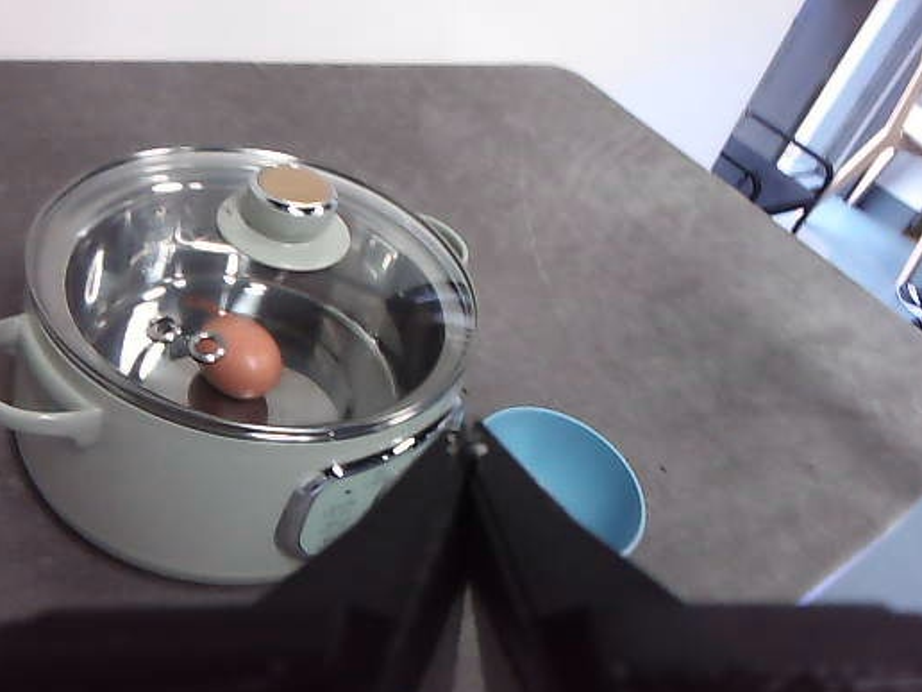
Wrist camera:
Of the gripper's left or right sides in the wrist camera view, which one lacks the lid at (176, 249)?
right

If a level laser beam moves upward across the image from its bottom, which of the lid or the brown egg at (247, 372) does it cross first?
the brown egg

